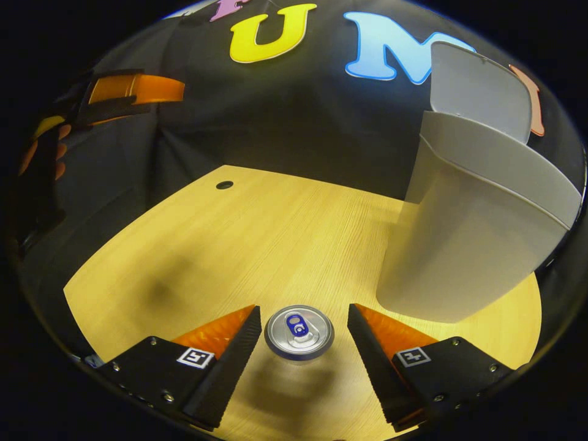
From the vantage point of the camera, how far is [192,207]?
47.5 centimetres

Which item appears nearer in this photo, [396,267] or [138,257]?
[396,267]

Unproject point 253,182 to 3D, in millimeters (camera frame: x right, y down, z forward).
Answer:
(-121, -128, 569)

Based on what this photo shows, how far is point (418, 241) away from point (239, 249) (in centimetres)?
30.1

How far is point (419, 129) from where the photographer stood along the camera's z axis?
0.338 meters

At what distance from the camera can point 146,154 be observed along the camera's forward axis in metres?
0.673

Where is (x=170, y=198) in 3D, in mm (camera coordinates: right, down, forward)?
(-386, -82, 520)

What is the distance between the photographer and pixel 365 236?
38.2 cm

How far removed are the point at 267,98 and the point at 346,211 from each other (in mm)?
405

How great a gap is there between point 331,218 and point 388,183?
0.677 ft

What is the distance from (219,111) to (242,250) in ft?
1.686

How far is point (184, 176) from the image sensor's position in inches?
29.96

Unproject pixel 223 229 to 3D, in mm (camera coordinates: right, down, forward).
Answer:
(-152, 22, 405)

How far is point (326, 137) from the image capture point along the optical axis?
1.516ft

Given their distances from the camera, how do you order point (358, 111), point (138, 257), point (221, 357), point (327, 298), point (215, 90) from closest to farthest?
point (221, 357), point (327, 298), point (138, 257), point (358, 111), point (215, 90)

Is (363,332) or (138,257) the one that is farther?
(138,257)

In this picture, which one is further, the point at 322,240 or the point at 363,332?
the point at 322,240

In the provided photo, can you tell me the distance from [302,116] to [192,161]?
51.4 centimetres

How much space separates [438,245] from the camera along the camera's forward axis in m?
0.150

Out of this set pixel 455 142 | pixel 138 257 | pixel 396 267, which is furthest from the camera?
pixel 138 257

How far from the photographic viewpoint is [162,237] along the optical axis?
384 millimetres

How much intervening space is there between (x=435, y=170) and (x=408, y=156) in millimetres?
330

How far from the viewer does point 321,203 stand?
18.88 inches
